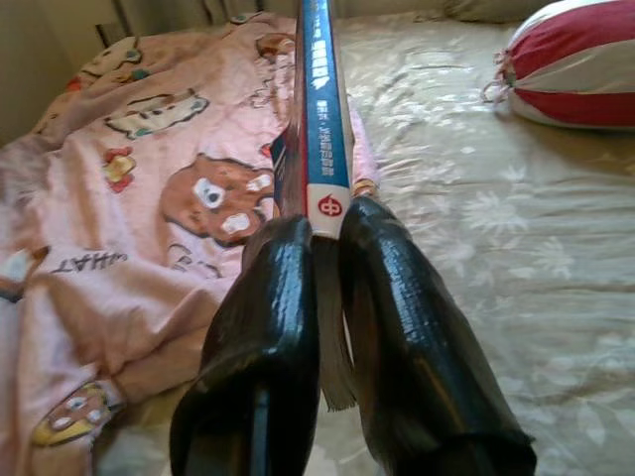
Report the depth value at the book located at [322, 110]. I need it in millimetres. 126 mm
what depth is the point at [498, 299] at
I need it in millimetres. 464 mm
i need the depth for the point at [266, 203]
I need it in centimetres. 60.0 cm
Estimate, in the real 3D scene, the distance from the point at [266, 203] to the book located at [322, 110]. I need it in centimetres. 48.0 cm
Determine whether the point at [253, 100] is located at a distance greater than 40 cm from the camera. yes
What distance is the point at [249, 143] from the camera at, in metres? 0.725 m
